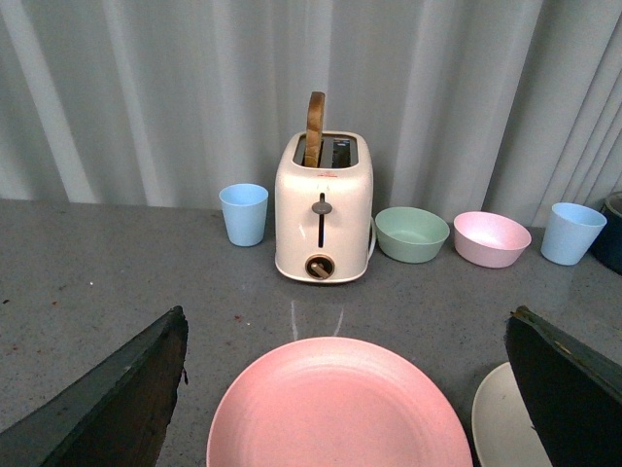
**the depth at the pink plate at [335, 410]? [cm] Round it. Say it as you would aloud.**
Forty centimetres

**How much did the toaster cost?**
Can't tell from the photo

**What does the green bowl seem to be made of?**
It seems to be made of plastic.

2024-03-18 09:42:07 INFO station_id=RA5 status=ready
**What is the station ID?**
RA5

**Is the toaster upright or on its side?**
Upright

